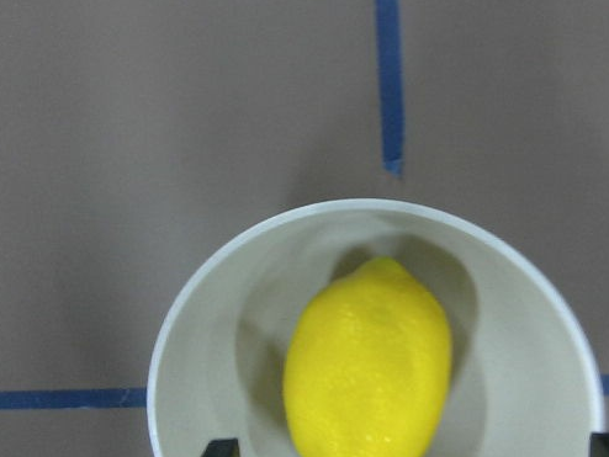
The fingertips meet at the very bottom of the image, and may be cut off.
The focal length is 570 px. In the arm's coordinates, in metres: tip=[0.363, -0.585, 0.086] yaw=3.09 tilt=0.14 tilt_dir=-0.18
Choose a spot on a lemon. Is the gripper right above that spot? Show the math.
Lemon: at (367, 368)
Going straight down, the gripper lands at: (418, 398)
Offset right in the image ≈ -0.018 m
Offset up in the image ≈ 0.011 m
Image right, in the arm's axes = (cos(yaw), sin(yaw)) = (cos(3.09), sin(3.09)) = (-0.999, 0.052)
Image up, in the arm's axes = (-sin(yaw), cos(yaw)) = (-0.052, -0.999)
Move = offset right × image right + offset up × image up = -0.018 × (-0.999, 0.052) + 0.011 × (-0.052, -0.999) = (0.017, -0.012) m
Target = tip + move = (0.363, -0.585) + (0.017, -0.012) = (0.380, -0.597) m
Length of the move = √(0.017² + (-0.012)²) = 0.021 m
Lined up (within 0.02 m)? 0.021 ≥ 0.02, so no
